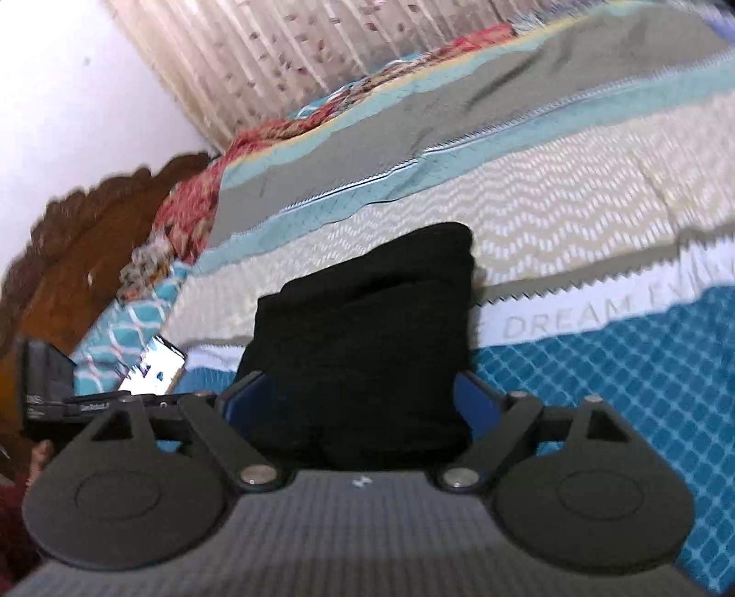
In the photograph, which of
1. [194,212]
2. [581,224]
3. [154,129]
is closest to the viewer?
[581,224]

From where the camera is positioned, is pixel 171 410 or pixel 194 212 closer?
pixel 171 410

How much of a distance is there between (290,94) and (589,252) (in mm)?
1410

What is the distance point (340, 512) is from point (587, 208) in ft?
1.133

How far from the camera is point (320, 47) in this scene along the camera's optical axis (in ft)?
3.591

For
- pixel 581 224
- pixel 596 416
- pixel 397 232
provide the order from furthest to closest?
pixel 397 232 > pixel 581 224 > pixel 596 416

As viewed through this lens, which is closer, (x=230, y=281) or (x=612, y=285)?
(x=612, y=285)

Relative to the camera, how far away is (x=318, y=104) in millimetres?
1213

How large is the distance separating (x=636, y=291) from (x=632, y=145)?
9.64 inches

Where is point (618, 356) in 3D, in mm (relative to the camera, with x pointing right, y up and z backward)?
(160, -38, -172)

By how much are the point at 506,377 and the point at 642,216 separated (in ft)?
0.649

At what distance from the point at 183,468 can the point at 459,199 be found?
456 mm

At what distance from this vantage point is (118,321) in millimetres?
755

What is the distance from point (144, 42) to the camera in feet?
3.546

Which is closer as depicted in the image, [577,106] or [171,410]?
[171,410]

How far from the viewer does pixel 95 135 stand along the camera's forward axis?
39.97 inches

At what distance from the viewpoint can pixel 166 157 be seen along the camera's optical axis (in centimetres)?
129.6

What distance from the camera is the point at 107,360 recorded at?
0.676 metres

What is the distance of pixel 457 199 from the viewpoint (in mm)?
448

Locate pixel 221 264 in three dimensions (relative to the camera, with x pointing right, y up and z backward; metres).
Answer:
(-0.389, 0.085, -0.873)

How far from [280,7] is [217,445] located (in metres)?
1.517

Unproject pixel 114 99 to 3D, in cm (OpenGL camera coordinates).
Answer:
(-114.7, 89.7, -106.7)

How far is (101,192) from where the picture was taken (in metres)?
0.995
